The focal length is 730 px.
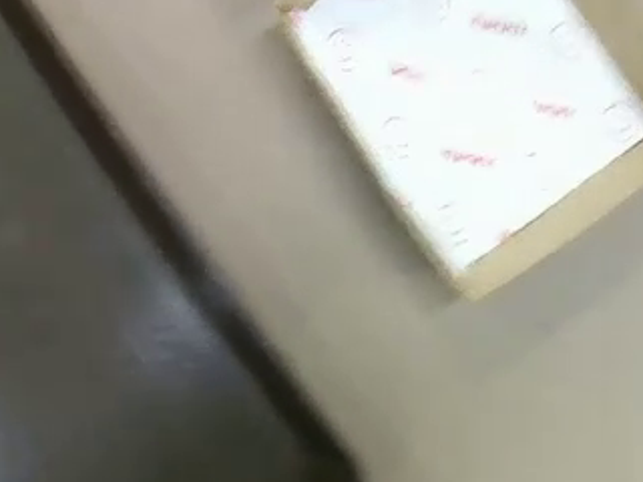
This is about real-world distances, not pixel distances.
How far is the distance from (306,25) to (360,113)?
0.149 feet

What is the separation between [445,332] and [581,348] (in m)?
0.066

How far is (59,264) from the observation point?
0.301 m

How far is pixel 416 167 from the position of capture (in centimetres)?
31.2

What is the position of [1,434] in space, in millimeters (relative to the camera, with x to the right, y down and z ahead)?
(-146, 83, 298)

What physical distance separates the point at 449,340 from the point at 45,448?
18.7cm

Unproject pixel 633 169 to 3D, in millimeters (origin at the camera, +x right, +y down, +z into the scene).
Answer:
(138, -34, 302)

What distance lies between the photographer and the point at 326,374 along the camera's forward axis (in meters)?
0.311

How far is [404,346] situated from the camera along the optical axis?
1.026 ft

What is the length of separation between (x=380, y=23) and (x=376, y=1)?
11mm

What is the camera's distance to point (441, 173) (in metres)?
0.313

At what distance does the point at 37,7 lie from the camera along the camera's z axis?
0.305 metres

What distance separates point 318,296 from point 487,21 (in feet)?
0.476

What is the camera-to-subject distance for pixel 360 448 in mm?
311

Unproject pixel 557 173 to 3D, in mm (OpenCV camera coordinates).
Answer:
(106, -32, 316)

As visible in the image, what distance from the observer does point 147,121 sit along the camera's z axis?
0.307 metres

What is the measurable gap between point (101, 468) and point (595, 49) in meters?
0.295

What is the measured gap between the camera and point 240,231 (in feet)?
1.014
